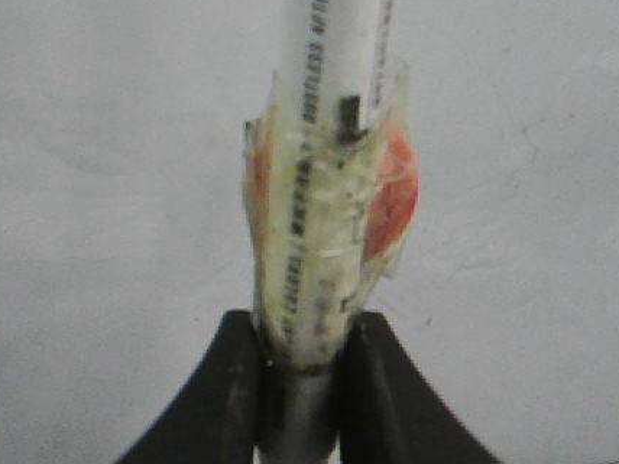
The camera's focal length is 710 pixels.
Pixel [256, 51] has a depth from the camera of 15.1 centimeters.
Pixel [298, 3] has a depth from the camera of 8.9 centimeters.
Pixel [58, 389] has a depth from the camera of 17.7 centimeters.
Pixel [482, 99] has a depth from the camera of 17.7 centimeters.
